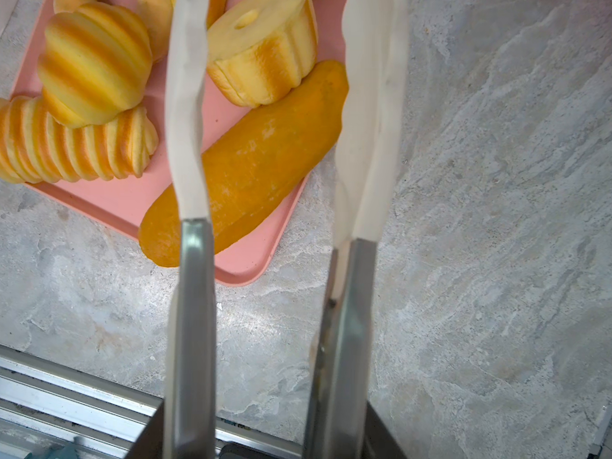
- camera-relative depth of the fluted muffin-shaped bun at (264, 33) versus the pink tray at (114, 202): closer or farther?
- Closer
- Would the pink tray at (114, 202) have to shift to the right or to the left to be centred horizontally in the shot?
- Right
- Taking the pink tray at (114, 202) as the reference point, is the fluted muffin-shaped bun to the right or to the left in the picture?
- Right
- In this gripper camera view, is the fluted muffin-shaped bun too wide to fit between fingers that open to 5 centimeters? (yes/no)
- Yes
